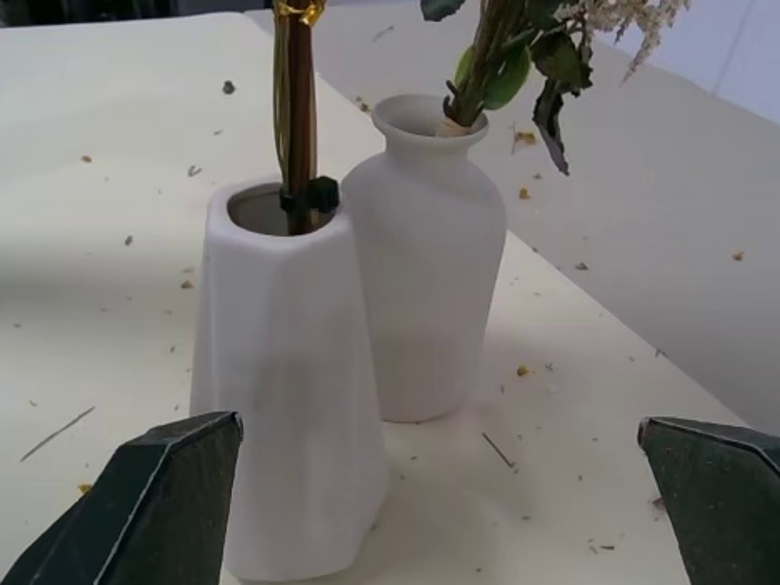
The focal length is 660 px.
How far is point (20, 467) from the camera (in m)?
0.279
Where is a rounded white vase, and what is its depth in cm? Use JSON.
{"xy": [432, 285], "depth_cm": 26.9}
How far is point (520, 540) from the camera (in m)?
0.275
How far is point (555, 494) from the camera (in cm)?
29.6
